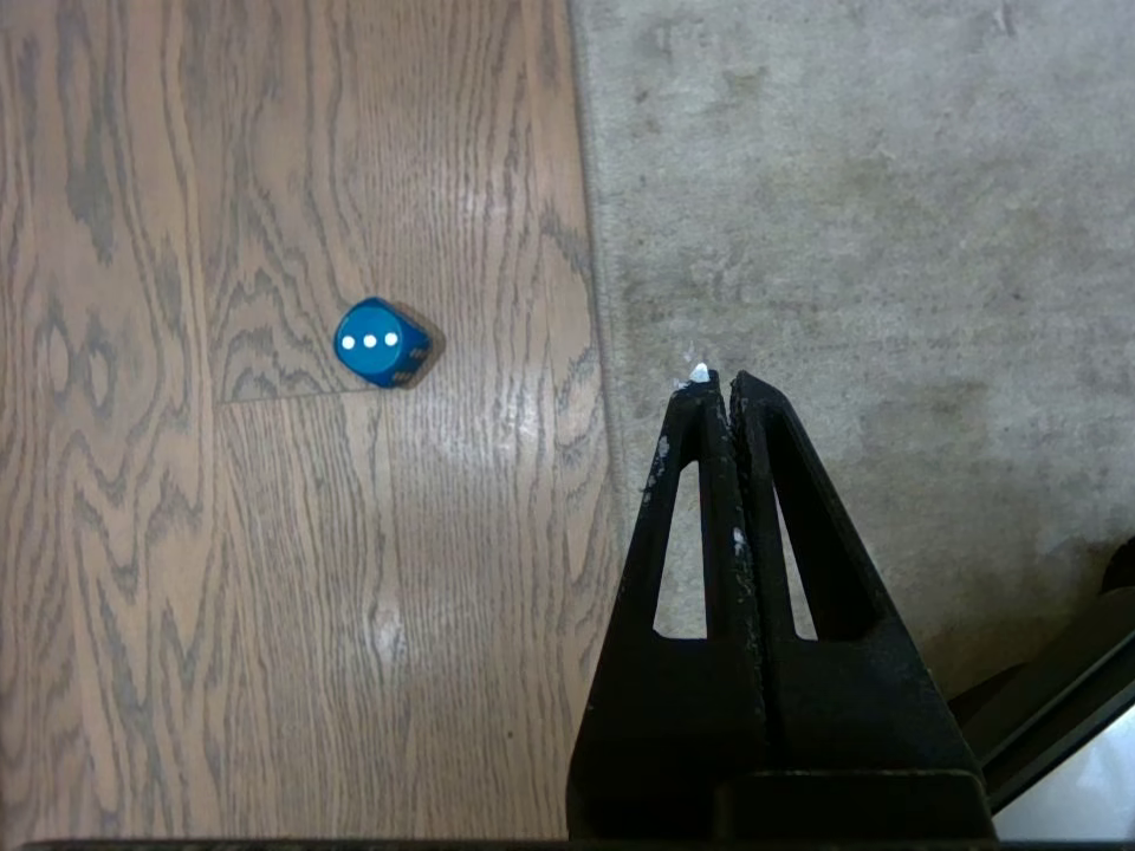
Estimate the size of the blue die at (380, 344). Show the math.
Real span ≈ 5.9 cm
Edge pixels: (343, 316), (416, 371)
Apparent span = √((416 − 343)² + (371 − 316)²) = 91 px
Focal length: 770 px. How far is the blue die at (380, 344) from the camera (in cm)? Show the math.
Depth = focal length × real span ÷ apparent span = 770 × 5.9 ÷ 91 = 49.9 cm
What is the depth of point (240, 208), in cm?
56.9
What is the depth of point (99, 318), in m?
0.57
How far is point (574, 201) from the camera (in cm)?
56.6
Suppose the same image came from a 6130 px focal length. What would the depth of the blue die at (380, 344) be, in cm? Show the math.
Depth = focal length × real span ÷ apparent span = 6130 × 5.9 ÷ 91 = 397.4 cm
